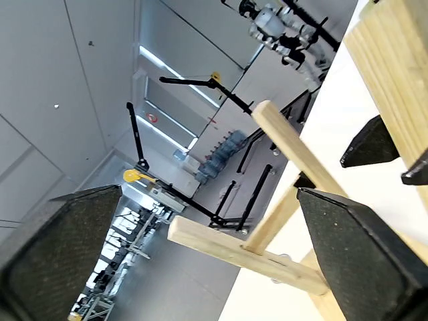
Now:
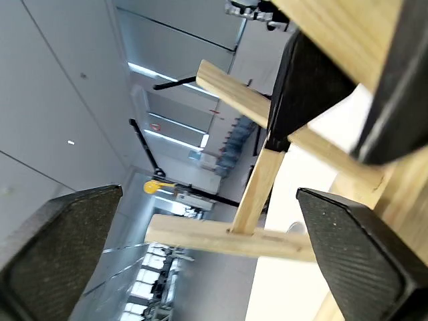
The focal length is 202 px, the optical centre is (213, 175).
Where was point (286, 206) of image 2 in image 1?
[274, 237]
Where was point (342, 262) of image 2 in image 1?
on the gripper
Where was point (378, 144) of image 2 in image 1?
on the gripper
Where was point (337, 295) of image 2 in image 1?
on the gripper
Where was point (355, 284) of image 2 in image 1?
on the gripper
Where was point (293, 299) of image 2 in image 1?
out of view
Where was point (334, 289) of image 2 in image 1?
on the gripper
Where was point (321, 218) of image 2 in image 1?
on the gripper
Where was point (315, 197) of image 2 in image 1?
on the gripper
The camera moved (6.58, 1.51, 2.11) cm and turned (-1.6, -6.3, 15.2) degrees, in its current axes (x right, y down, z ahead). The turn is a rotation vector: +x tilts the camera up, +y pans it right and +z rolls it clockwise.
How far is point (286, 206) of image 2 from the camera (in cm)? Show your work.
Match in image 1: (274, 237)
Lens distortion: small
Without the rotation = (274, 237) rotated by (1.6, 6.3, -15.2) degrees = (313, 212)
Parallax in x = 313 - 286 = 27 px
Pixels from centre = 313 - 213 = 100 px
Depth = (focal length × move right - pixels from centre × move ahead) / parallax = (202 × 6.58 - 100 × 2.11) / 27 = (1329.16 - 211) / 27 = 1118.16 / 27 = 41.4 cm
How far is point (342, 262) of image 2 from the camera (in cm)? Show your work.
Match in image 1: it moves with the camera, so can't triangulate
Depth ≈ 6.8 cm
